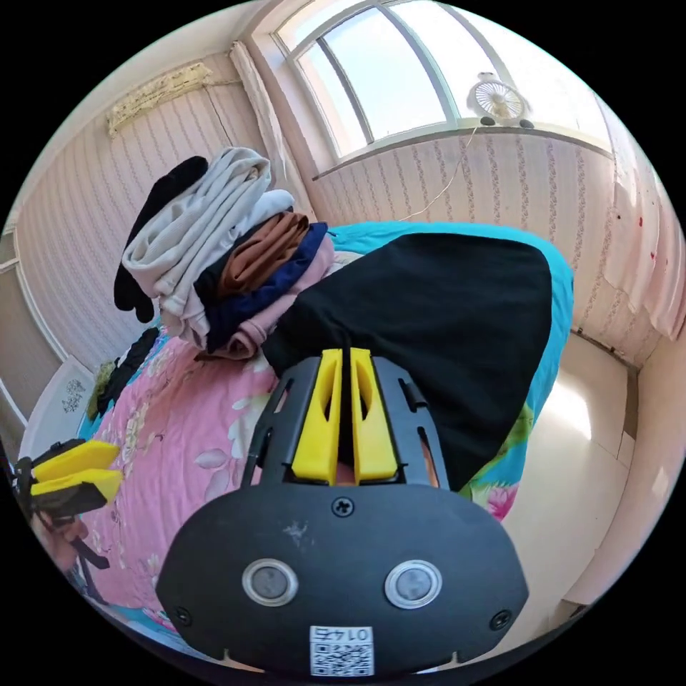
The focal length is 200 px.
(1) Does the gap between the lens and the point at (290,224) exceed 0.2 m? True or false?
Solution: True
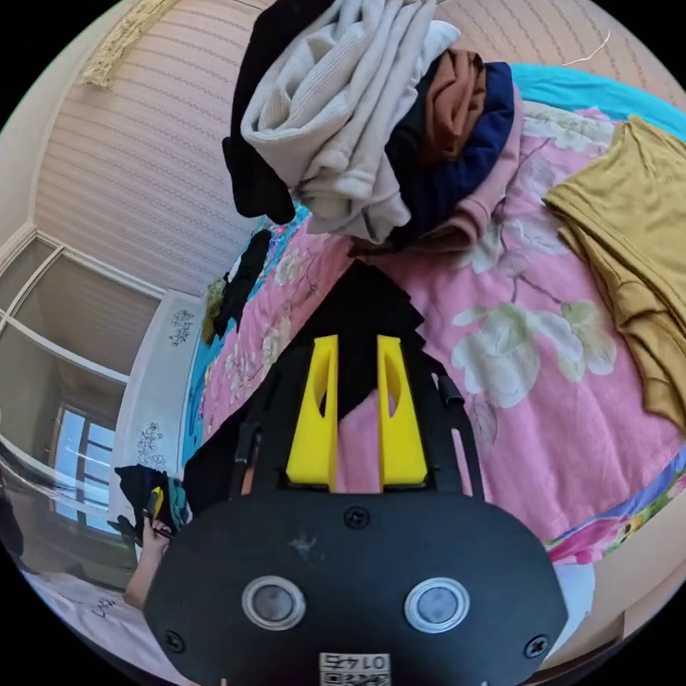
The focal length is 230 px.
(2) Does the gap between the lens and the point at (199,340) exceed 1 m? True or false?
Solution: True
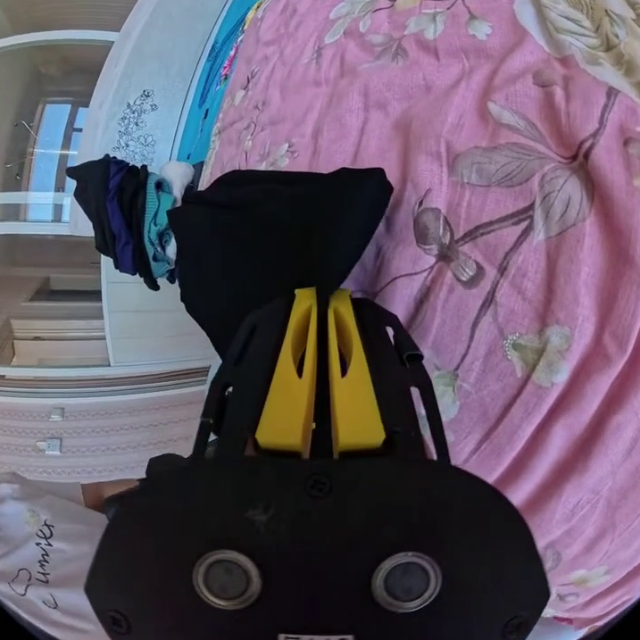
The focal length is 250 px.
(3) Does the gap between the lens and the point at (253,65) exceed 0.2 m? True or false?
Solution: True
